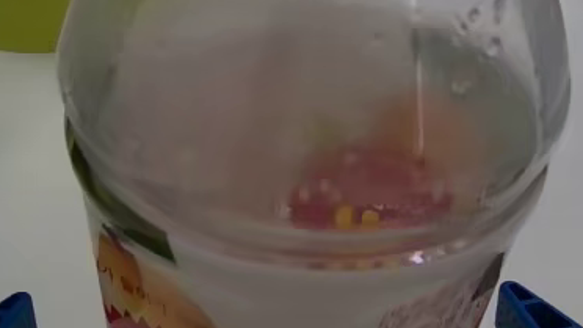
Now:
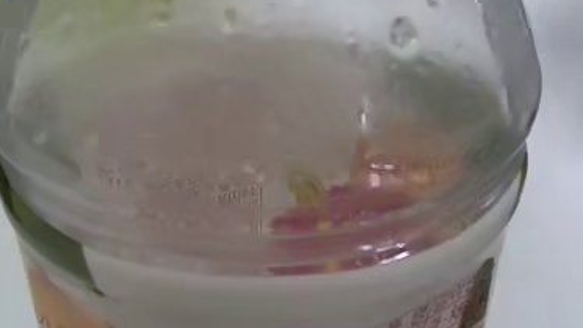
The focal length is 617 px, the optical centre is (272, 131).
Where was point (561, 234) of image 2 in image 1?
out of view
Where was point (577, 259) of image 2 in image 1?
out of view
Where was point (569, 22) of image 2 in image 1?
out of view
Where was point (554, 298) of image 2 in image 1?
out of view
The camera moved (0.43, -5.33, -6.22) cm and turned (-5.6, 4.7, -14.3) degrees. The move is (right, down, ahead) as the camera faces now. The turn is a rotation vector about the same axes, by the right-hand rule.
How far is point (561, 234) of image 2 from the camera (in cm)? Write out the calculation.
Same point in image 1: out of view, so can't triangulate
Depth by eye ≈ 42.0 cm
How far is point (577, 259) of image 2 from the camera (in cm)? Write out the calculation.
Same point in image 1: out of view, so can't triangulate
Depth by eye ≈ 40.7 cm
